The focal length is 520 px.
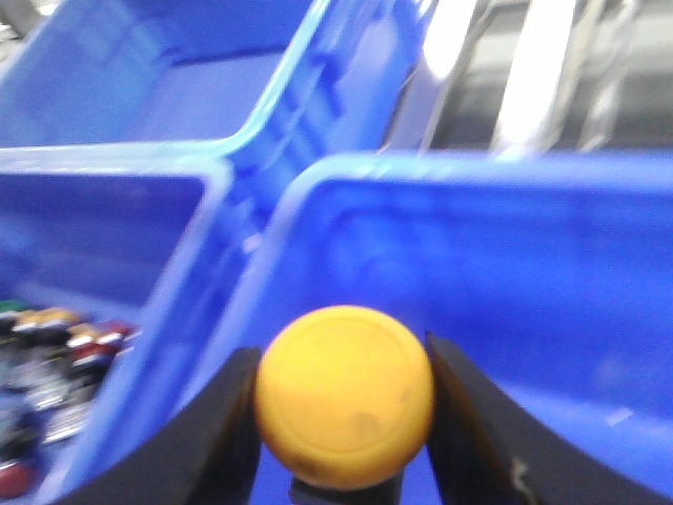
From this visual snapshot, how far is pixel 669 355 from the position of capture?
310 millimetres

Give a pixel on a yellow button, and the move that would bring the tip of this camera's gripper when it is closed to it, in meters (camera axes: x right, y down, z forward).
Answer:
(344,396), offset (-0.001, -0.001, -0.012)

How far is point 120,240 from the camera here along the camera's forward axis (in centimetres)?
48.4

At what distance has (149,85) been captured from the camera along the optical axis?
74.2 cm

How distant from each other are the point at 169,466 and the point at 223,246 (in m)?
0.252

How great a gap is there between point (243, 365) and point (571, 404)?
285mm

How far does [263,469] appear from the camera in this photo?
0.265 m

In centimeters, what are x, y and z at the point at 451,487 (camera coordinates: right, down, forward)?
(2.2, 4.5, 9.5)

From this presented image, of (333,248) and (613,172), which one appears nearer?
(613,172)

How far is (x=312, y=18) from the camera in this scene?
1.248 ft

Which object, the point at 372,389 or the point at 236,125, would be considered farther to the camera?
the point at 236,125

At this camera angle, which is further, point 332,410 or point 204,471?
point 332,410

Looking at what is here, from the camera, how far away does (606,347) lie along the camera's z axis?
0.327m

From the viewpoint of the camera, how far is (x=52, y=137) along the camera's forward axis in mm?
632

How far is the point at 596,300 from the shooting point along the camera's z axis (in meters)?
0.293

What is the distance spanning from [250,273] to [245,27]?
1.650ft

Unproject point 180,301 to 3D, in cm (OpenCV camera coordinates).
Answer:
(-8.5, 3.4, 28.7)

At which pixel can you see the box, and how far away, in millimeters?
(505, 178), 236 millimeters

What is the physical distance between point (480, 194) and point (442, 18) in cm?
38.5
